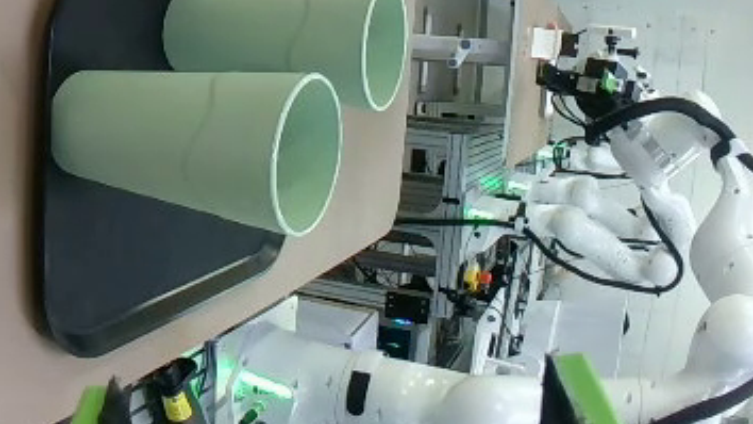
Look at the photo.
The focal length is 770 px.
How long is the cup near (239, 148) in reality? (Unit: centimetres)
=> 17.0 centimetres.
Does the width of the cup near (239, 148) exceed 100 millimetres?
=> No.
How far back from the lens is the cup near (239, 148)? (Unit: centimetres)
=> 37.3 centimetres.
